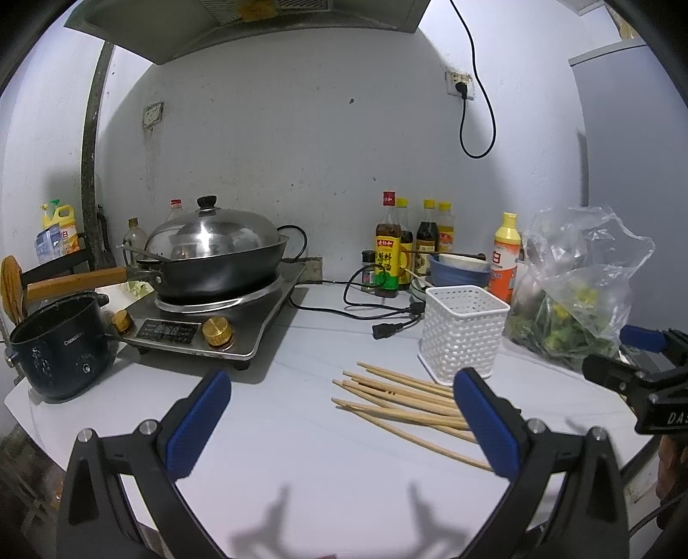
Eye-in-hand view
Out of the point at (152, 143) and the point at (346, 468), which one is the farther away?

point at (152, 143)

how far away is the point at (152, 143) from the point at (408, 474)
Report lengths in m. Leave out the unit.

1.087

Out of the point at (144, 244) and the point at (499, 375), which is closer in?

point at (499, 375)

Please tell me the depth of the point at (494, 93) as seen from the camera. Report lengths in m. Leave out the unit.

0.551

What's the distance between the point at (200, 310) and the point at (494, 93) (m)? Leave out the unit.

0.995

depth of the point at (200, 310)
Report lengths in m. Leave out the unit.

0.389

